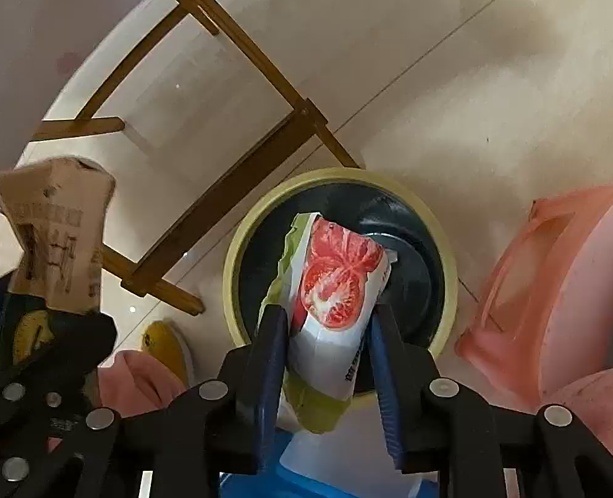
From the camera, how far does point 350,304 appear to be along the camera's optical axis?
0.109 metres

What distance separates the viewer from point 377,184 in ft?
1.186

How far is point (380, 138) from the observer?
0.636 meters

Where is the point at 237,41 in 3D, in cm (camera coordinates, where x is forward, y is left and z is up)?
(42.2, 9.0, 25.9)

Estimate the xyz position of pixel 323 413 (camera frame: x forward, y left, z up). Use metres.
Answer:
(0.115, -0.005, -0.054)

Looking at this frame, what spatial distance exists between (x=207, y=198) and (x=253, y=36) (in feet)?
1.481

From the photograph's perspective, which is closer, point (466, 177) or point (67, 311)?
point (67, 311)

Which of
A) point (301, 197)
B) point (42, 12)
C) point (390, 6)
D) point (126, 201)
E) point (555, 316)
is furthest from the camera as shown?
point (126, 201)

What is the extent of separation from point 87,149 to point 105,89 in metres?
0.300

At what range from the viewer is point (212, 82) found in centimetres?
79.2

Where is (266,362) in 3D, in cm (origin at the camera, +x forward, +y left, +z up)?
(9.3, 1.0, -2.9)

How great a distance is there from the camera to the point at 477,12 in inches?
23.14

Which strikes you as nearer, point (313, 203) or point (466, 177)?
point (313, 203)

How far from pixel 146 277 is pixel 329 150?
379 millimetres

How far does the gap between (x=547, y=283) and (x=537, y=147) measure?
0.381m

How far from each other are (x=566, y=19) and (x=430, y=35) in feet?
0.995

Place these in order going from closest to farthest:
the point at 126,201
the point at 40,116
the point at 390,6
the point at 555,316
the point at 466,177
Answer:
the point at 40,116
the point at 555,316
the point at 466,177
the point at 390,6
the point at 126,201

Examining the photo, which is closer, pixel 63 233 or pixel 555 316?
pixel 63 233

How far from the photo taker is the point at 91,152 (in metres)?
0.909

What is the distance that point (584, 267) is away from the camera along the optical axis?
0.798ft

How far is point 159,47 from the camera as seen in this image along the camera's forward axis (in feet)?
2.822

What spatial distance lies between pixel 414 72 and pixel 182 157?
1.720 feet

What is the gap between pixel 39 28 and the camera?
11.0cm
